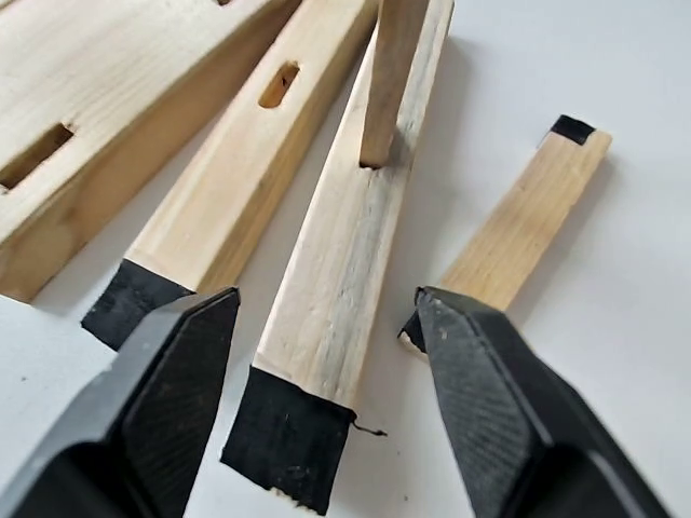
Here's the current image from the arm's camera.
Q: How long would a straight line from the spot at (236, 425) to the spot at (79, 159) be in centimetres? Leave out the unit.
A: 11.3
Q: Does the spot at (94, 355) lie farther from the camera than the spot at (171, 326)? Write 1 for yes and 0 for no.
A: 1
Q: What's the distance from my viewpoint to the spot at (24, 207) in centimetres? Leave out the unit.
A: 11.4
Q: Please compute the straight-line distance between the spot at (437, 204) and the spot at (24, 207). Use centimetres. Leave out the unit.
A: 15.4
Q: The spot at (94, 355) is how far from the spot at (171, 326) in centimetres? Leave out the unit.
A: 7.8
